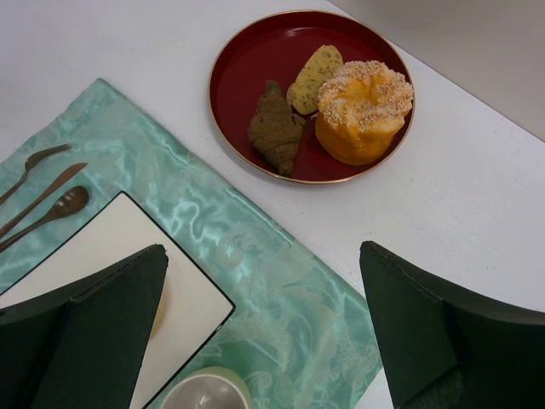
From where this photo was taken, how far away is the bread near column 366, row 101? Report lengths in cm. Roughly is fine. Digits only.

44

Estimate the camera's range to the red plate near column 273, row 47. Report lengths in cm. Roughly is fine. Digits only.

54

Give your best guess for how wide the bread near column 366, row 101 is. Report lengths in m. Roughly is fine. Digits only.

0.11

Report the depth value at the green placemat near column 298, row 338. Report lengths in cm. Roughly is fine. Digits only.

40

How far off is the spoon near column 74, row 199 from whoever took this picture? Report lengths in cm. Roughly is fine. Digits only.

43

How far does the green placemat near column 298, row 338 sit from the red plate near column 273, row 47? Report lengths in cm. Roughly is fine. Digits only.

44

